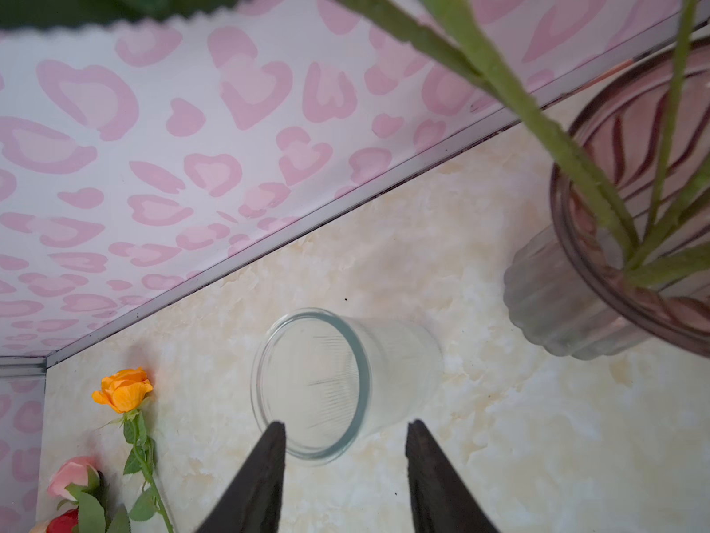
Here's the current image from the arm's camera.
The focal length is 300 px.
is the camera less than 40 cm away from the point at (227, 156)
yes
Find how much deeper the point at (130, 419) is than the point at (631, 70) in this image. Answer in cm. Roughly is fine. Tell me briefly.
31 cm more distance.
Please report the distance between the lens and the point at (210, 465). Answer in cm. Roughly is fine. Tell me briefly.
Close to 38 cm.
I need to know: is the point at (110, 368) over 100 cm from the camera?
no
What's the depth of the point at (147, 66) in this frame? Answer in cm. Roughly is fine. Tell me briefly.
21 cm from the camera.
